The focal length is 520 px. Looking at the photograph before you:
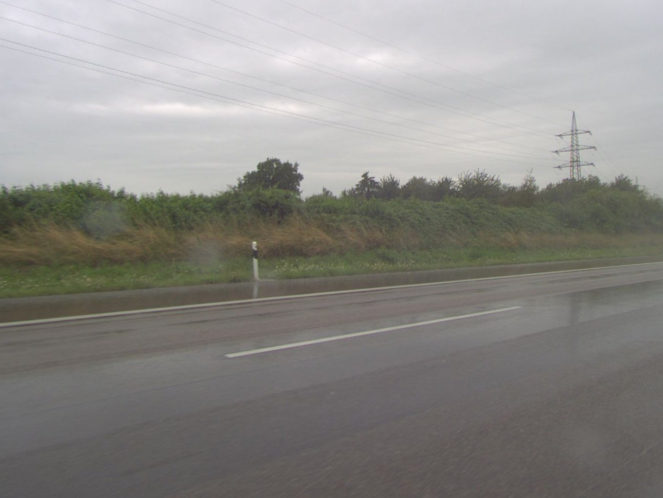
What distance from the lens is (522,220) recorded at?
31258 mm

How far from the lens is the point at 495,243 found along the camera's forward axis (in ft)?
87.7

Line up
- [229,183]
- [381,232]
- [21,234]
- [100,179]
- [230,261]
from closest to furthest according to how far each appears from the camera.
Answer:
[21,234]
[230,261]
[100,179]
[229,183]
[381,232]

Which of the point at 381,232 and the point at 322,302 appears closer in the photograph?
the point at 322,302

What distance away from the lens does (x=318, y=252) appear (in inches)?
791

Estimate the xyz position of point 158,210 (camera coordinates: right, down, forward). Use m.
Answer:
(-6.11, -1.34, 18.65)

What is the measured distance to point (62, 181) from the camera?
58.7 ft

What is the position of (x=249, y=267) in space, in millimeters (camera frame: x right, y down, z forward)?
(-2689, 595, 17339)

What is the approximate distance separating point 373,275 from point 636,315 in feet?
33.4

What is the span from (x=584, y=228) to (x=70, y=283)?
32.9 m

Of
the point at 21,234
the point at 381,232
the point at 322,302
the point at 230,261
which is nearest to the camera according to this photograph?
the point at 322,302

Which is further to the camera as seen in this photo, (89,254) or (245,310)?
(89,254)

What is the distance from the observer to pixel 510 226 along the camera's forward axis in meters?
29.5

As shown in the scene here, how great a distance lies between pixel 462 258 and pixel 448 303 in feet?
48.4

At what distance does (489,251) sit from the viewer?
25.3 metres

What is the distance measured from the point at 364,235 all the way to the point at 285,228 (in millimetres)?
3852

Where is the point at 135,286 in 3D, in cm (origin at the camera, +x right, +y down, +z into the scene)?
(-476, 88, 1294)

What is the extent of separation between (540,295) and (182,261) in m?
10.7

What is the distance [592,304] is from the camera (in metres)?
9.11

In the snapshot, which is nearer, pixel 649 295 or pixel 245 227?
pixel 649 295

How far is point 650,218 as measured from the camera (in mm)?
45150

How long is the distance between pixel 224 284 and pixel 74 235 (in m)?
5.11

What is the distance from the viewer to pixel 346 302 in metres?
9.85
